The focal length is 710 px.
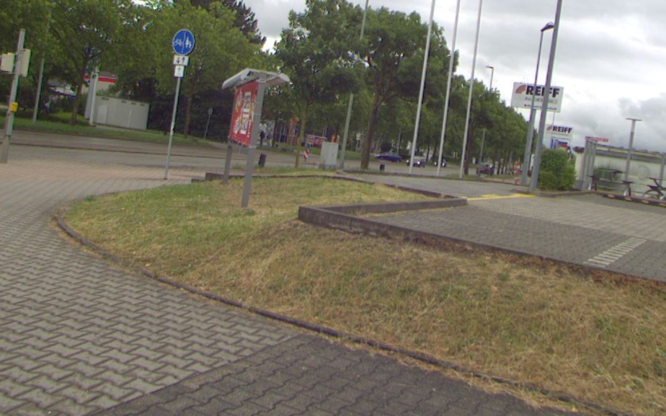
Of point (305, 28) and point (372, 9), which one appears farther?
point (372, 9)

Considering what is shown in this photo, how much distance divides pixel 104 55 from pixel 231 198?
122 ft

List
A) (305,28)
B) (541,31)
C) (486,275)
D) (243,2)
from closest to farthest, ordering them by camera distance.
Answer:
(486,275) → (305,28) → (541,31) → (243,2)

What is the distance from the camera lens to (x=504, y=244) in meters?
7.10

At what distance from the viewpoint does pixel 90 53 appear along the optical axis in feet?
153

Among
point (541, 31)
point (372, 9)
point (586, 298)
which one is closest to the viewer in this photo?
point (586, 298)

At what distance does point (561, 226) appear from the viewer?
998cm

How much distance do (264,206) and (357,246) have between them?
10.2ft

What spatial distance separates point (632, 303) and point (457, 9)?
1977cm

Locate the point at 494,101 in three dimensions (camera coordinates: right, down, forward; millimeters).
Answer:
(14097, -9011, 61845)

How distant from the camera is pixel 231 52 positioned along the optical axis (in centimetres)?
5775

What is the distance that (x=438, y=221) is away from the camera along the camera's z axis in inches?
338

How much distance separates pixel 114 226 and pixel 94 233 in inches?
17.8

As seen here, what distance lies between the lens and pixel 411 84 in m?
36.6

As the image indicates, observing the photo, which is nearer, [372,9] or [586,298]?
[586,298]

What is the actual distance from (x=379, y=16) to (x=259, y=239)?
105 ft

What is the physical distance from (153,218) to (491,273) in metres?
4.22

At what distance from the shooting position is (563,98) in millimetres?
41684

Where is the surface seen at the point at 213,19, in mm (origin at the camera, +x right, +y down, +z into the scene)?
(-9907, -15014, 57919)

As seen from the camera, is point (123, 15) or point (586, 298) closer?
point (586, 298)

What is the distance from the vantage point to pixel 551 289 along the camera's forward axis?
548cm

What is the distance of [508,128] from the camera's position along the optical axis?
59.4 meters

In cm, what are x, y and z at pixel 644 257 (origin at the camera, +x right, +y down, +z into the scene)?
(329, 50, 763)
